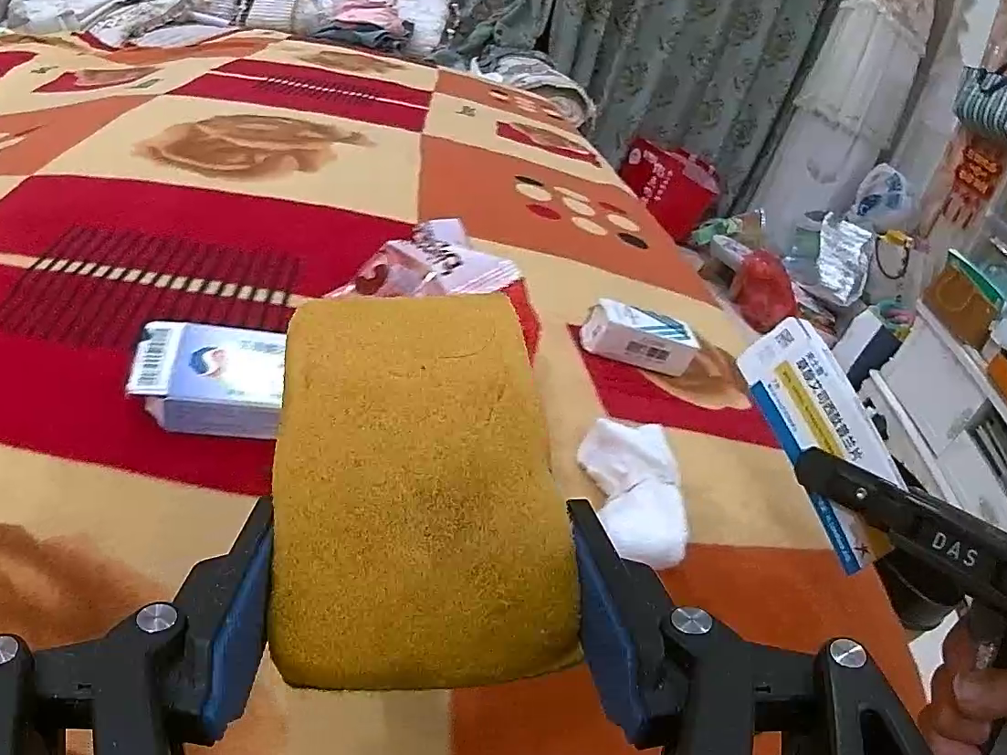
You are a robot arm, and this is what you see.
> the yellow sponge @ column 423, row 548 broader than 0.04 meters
yep
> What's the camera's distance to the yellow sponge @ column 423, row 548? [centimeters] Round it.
Roughly 10 centimeters.
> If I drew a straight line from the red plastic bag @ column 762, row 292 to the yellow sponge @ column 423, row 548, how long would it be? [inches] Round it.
~82 inches
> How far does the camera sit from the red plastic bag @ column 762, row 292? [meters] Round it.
The depth is 1.76 meters.
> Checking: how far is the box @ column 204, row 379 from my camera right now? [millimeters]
216 millimeters.
